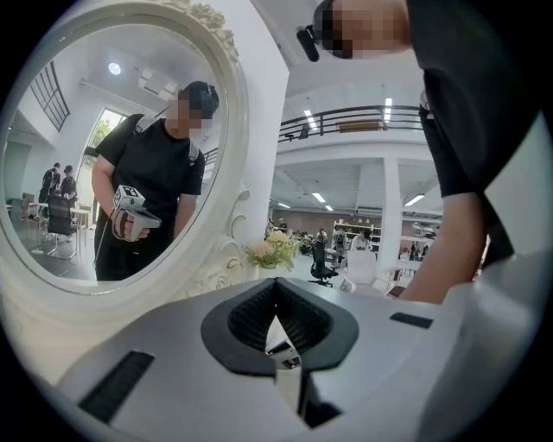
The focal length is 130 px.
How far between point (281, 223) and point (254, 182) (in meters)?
4.173

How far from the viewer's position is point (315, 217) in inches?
173.98

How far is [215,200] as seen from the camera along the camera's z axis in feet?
0.785

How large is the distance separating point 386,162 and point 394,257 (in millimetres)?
1378

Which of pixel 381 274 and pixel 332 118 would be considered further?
pixel 332 118

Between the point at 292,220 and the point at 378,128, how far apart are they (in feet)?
11.405

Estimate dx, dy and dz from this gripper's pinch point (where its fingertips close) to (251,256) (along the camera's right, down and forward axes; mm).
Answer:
(-74, 52, 242)

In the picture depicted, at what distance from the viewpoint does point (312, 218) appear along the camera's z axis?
4.443 metres

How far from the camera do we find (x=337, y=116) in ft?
7.089

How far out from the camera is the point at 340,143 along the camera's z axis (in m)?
1.964

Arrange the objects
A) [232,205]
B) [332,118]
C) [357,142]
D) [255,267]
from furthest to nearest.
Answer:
[332,118] → [357,142] → [255,267] → [232,205]

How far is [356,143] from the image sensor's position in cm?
182.4

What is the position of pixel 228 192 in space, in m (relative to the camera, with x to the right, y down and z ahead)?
(-0.098, -0.055, 0.260)

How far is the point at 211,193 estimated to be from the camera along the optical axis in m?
0.242

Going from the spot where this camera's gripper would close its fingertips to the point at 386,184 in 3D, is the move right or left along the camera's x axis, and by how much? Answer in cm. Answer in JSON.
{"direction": "right", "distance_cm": 157.9}

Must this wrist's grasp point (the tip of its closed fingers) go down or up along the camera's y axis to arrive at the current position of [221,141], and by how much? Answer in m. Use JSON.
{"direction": "up", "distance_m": 0.232}

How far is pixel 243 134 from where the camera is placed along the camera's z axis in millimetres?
268

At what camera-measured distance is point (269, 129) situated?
421mm

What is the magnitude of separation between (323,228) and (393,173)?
2.978 m

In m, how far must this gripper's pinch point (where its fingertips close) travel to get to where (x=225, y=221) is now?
0.198

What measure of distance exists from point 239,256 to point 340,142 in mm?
2469

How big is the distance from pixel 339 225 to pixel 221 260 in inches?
178.50

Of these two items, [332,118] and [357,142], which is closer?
[357,142]

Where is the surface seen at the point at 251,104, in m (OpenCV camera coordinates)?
(-0.069, -0.334, 0.305)

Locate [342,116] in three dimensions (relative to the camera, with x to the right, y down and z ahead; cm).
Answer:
(137.3, -209.9, 209.0)

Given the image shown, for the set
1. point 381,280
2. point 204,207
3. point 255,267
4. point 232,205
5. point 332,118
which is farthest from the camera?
point 332,118

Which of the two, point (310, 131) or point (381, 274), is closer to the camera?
point (381, 274)
